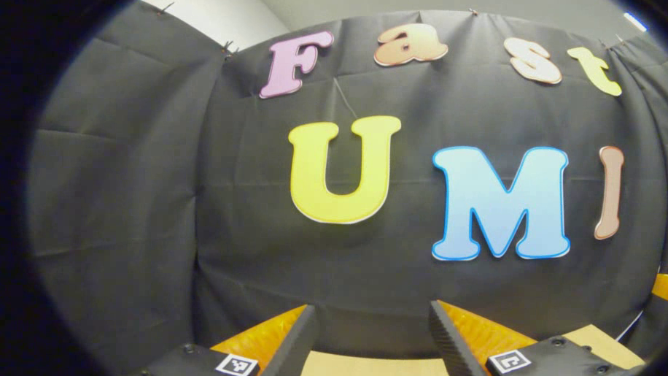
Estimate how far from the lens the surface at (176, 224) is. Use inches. 34.3
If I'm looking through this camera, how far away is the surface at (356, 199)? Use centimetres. 65.1
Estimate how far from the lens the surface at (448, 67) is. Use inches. 25.0
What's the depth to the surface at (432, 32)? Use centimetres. 70.0
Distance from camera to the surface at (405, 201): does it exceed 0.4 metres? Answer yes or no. Yes
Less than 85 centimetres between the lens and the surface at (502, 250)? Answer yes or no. Yes
